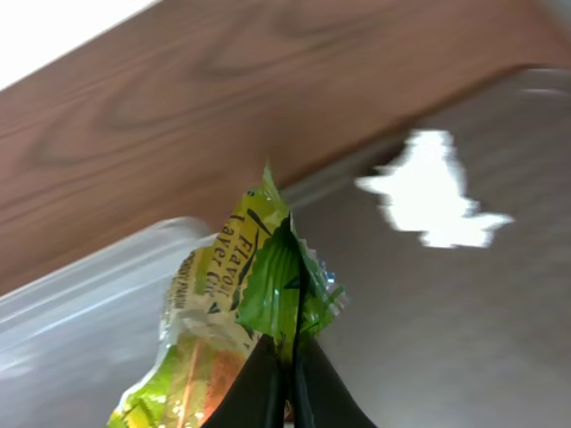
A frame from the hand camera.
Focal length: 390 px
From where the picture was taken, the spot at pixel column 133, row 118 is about 38 cm away.
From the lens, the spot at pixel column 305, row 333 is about 9 cm away.
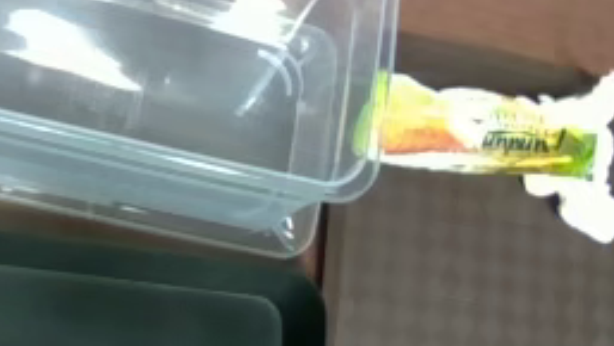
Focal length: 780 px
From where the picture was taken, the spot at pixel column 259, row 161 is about 44 cm away.
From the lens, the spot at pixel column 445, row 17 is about 51 cm away.
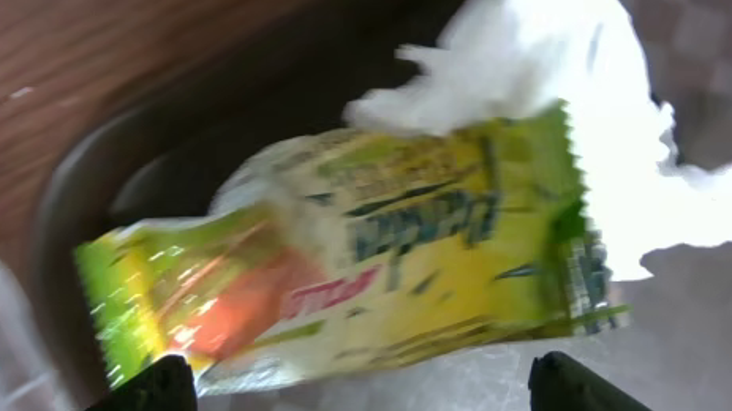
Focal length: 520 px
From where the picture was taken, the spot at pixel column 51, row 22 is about 14 cm away.
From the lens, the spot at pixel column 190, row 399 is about 10 cm away.
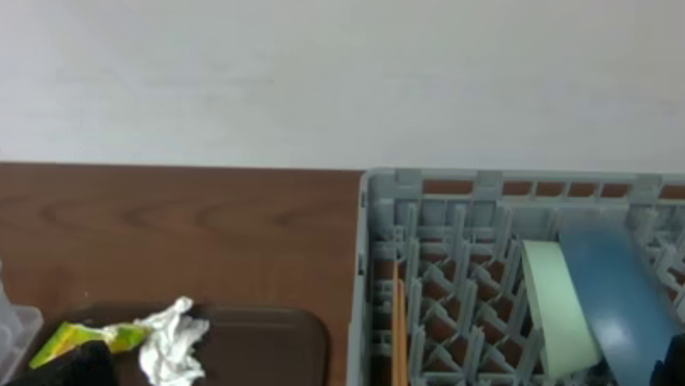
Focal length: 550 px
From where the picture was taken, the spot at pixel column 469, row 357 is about 53 cm away.
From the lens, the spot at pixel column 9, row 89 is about 75 cm away.
